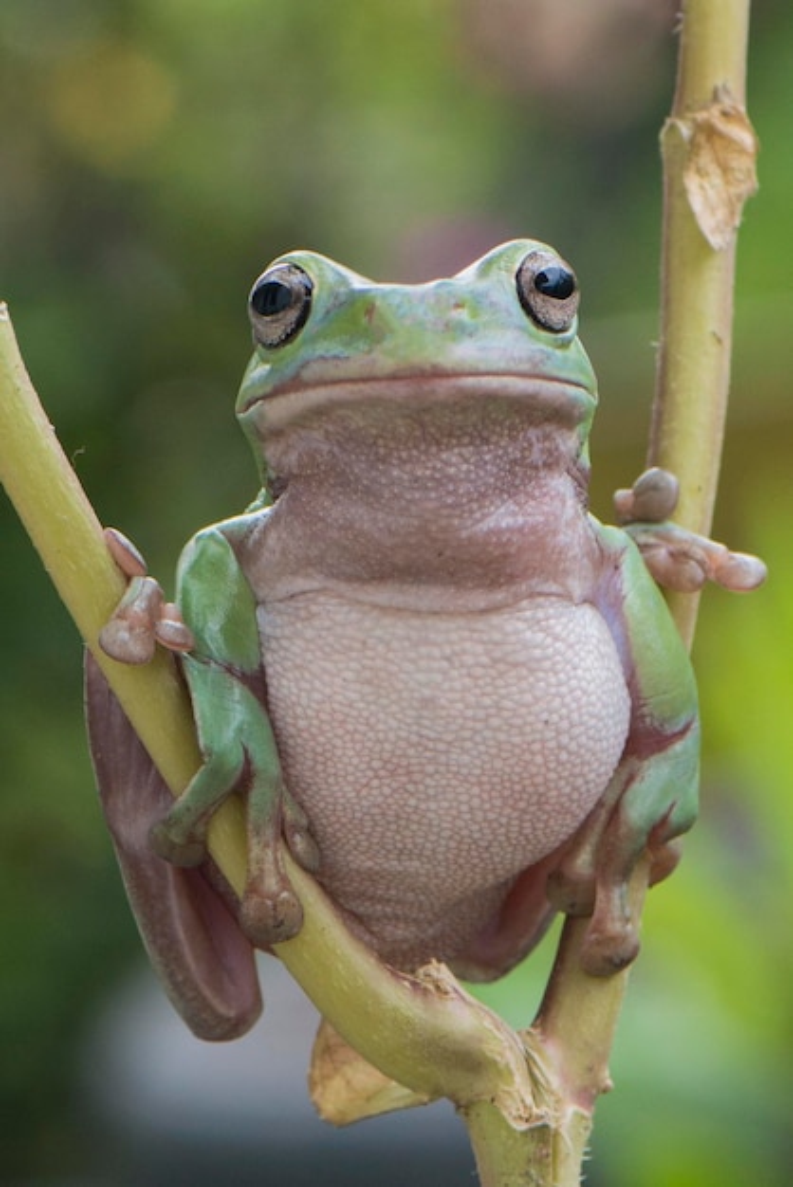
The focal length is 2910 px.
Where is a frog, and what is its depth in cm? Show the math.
Position in the image: (406, 649)
Endpoints: (236, 1036), (475, 262)
Size in pixels = sqrt((475 - 236)^2 + (1036 - 262)^2) = 810 px
True size: about 6.5 cm
Distance = focal length * true size / size in pixels = 2910 * 6.5 / 810 = 23.4 cm
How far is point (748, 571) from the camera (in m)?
0.250
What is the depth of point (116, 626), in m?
0.221
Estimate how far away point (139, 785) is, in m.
0.237
